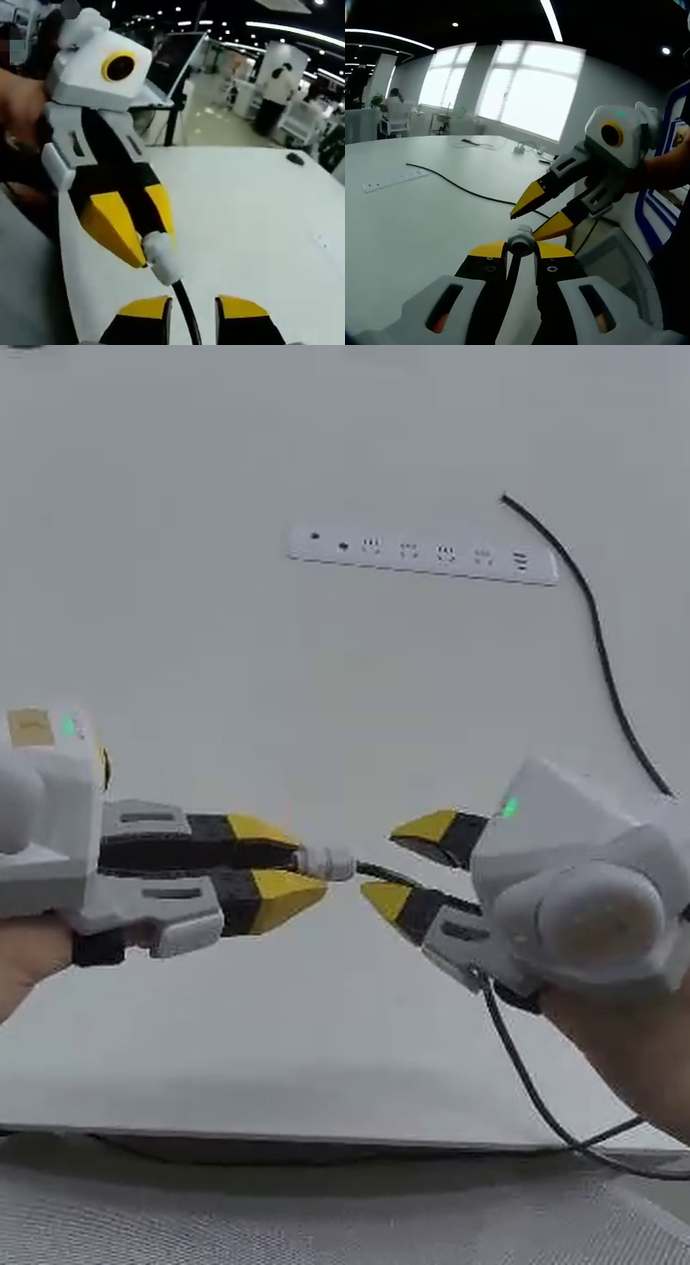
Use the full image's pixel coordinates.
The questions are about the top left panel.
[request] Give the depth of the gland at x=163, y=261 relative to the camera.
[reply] I'd say 11.9 centimetres.
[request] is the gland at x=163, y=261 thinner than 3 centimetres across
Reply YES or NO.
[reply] YES
